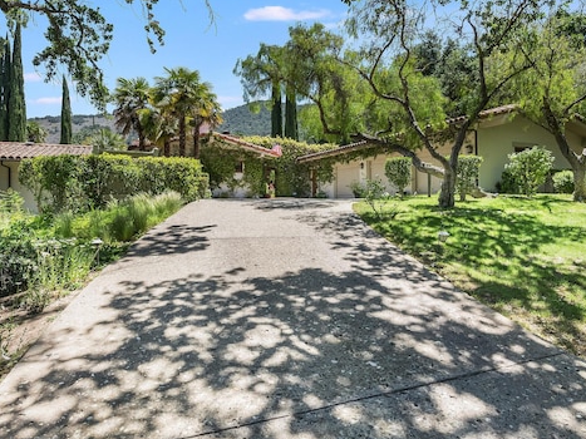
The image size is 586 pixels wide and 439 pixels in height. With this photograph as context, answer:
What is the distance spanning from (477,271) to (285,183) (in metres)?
23.6

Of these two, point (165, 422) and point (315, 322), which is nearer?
point (165, 422)

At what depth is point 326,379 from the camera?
11.2 ft

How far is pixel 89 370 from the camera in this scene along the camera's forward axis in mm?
3501

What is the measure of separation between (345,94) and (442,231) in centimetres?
852

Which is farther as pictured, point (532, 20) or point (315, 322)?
point (532, 20)

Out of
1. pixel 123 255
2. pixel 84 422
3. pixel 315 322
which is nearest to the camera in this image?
pixel 84 422

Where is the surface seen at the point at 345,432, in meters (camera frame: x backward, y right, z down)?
(-2.79, 0.35, 1.44)

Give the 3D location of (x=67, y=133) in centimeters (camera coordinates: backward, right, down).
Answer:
(-3754, -2181, -831)

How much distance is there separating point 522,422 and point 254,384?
6.48ft

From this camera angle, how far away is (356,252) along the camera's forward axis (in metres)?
7.68

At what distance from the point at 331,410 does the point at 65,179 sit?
1178 cm

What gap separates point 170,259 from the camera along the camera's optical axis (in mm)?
7154

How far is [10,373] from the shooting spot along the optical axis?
136 inches

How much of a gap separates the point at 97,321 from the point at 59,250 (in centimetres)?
222

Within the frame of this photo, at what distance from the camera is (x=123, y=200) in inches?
502

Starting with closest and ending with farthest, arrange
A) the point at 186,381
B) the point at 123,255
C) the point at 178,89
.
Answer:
the point at 186,381
the point at 123,255
the point at 178,89

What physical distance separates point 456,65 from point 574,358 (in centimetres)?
2778

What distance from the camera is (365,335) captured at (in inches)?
166

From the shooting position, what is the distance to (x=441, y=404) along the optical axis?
3.13 m

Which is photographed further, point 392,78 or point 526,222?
point 392,78

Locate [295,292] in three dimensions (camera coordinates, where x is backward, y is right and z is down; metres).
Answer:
(-5.47, 0.03, 0.99)

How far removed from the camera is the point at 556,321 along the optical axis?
4.66m
